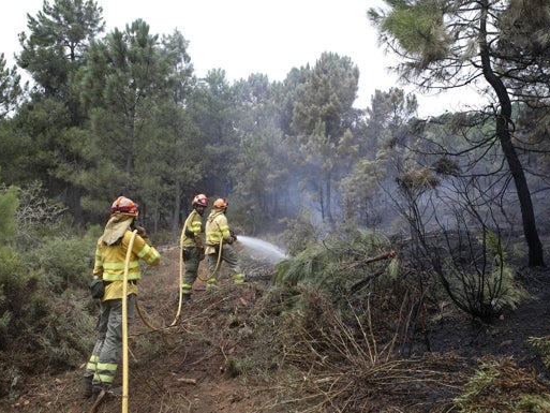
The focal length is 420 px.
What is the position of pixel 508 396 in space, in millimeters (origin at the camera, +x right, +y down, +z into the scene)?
(1343, 1090, 2375)

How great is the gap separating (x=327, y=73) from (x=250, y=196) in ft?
31.0

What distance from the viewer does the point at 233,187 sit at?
30.2m

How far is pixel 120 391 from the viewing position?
4183mm

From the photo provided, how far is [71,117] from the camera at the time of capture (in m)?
19.7

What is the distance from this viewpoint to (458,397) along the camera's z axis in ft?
8.63

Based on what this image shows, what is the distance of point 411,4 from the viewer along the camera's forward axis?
641cm

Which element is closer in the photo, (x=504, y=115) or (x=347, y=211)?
(x=504, y=115)

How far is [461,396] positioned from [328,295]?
249 cm

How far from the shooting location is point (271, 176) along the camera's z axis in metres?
24.9

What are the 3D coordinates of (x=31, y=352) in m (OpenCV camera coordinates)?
(-2.96, 1.78, 5.11)

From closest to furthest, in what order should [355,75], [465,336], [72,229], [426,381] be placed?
[426,381]
[465,336]
[72,229]
[355,75]

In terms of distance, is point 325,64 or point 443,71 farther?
point 325,64

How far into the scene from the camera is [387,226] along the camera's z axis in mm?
20982

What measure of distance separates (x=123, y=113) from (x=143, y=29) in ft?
11.3

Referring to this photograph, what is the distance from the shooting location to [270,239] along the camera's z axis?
80.8 feet

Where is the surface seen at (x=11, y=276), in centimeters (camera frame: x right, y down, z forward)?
(-341, 90, 543)

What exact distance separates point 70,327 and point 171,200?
2105cm

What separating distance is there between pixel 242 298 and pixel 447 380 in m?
3.80

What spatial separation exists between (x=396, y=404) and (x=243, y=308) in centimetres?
345

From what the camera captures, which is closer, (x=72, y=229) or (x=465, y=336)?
(x=465, y=336)

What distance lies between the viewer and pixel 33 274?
5.78 metres

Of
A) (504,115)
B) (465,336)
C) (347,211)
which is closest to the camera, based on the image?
(465,336)
